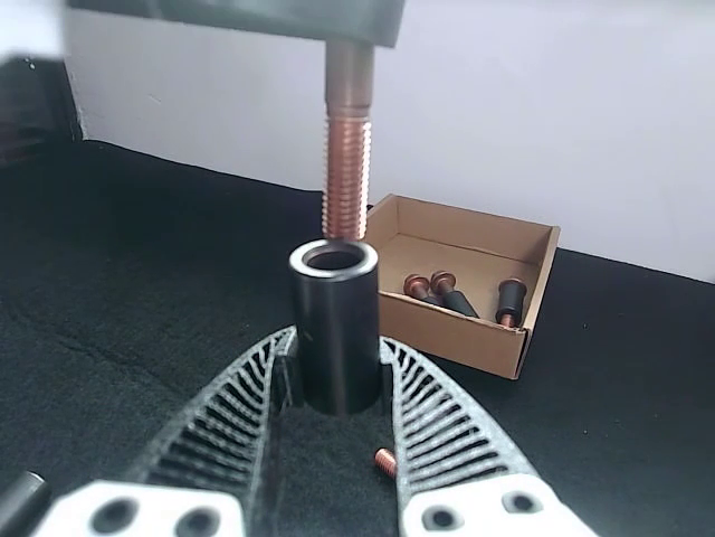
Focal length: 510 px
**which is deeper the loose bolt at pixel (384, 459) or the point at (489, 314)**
The point at (489, 314).

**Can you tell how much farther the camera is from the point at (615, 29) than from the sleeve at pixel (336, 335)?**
~26.7 cm.

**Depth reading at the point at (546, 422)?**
~29.6 cm.

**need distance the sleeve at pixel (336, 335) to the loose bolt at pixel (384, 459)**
~18.3 cm.

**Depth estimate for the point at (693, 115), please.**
~37.6 cm.

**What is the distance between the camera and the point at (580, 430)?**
~29.1 cm.

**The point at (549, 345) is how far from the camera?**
~35.9 cm.

